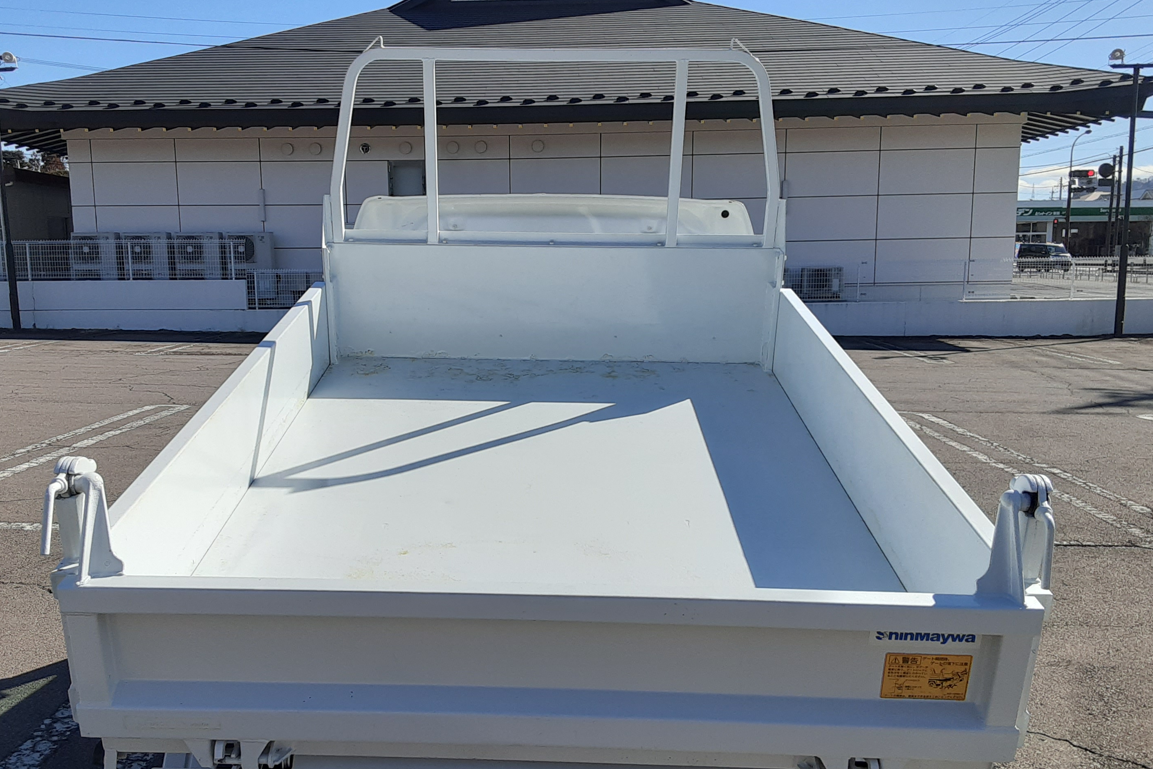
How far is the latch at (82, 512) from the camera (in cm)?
147.0
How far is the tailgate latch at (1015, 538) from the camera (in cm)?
143.1
